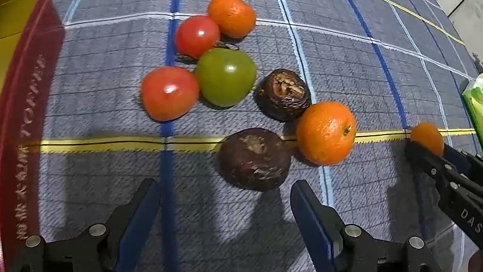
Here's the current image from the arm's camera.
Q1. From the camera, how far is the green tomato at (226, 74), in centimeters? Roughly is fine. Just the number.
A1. 13

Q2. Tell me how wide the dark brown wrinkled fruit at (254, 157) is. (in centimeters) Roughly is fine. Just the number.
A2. 4

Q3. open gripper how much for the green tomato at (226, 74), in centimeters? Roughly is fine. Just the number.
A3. 4

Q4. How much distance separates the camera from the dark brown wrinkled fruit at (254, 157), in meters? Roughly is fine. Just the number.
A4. 0.12

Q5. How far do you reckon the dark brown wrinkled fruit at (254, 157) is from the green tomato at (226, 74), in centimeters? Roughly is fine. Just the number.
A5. 5

